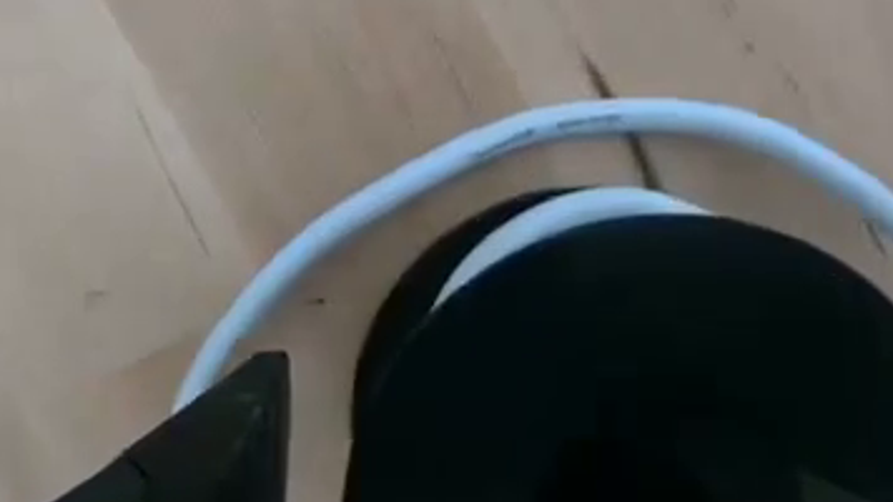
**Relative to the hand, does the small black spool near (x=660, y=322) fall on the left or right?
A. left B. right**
B

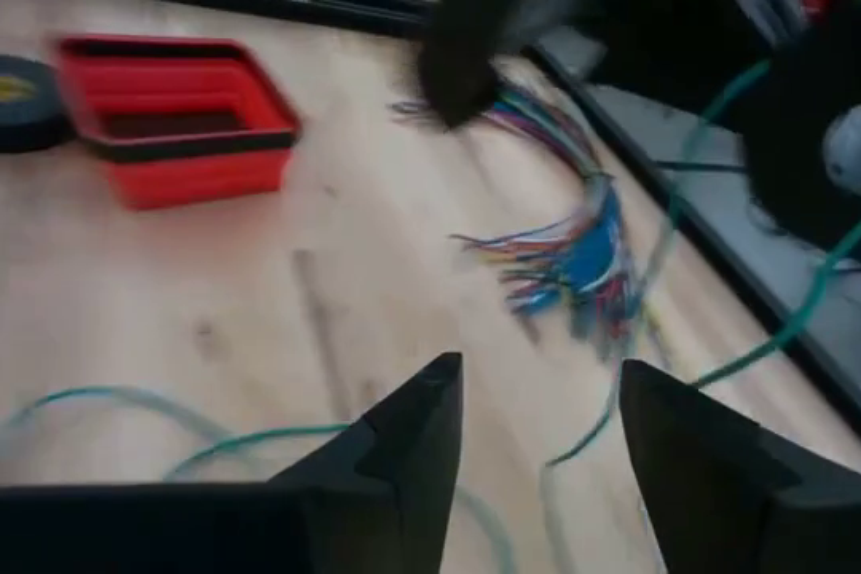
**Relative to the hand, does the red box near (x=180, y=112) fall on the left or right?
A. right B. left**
B

